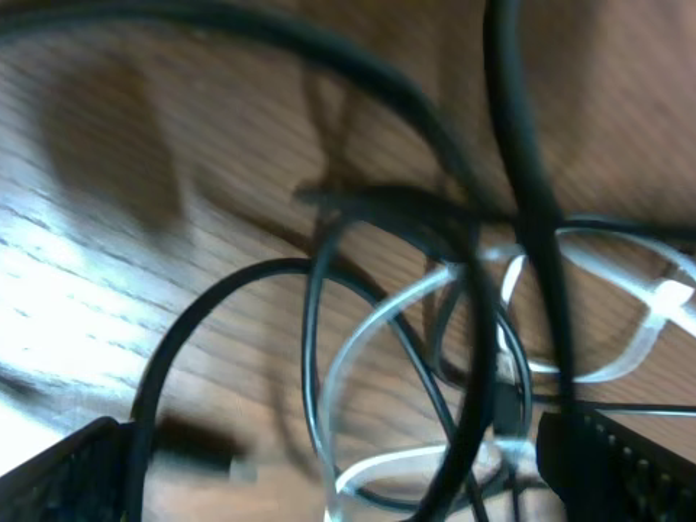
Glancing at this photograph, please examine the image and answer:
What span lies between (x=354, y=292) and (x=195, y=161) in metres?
0.065

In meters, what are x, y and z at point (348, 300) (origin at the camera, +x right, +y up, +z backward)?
(0.000, -0.013, -0.154)

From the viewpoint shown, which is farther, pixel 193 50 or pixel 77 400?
pixel 77 400

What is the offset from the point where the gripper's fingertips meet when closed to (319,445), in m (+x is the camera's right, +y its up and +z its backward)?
(-0.007, -0.037, -0.085)

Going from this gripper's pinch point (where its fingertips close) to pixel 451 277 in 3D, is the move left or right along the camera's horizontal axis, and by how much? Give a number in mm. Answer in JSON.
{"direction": "right", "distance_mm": 40}

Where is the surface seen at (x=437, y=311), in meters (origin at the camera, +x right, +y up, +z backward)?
(0.032, -0.018, -0.171)

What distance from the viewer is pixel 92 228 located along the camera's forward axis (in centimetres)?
11.3

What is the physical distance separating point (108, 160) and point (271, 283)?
55 mm

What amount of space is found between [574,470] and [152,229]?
0.351ft

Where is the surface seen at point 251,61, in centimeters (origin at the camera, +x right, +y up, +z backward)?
(-2.3, 4.7, -11.0)

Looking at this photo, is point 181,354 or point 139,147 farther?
point 181,354

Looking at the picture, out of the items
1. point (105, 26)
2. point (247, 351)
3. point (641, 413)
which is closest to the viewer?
point (105, 26)

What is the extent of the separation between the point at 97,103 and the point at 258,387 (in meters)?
0.097

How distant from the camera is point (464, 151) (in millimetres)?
145

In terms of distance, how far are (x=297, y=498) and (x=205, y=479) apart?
0.043 metres

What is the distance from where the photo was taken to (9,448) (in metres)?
0.131

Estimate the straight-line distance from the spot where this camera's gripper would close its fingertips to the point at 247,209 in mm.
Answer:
62

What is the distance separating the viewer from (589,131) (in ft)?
0.523

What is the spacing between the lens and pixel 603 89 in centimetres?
15.4

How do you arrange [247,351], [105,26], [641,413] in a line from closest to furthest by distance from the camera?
[105,26]
[247,351]
[641,413]

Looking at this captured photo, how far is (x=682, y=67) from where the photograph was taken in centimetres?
16.2

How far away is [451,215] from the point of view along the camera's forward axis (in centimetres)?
15.4

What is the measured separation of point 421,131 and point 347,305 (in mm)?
59

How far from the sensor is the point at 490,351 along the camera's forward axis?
0.184m

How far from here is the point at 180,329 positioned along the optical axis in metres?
0.135

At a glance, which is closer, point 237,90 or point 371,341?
point 237,90

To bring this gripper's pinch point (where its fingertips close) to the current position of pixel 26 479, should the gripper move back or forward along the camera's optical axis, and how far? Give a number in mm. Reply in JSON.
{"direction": "back", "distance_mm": 29}
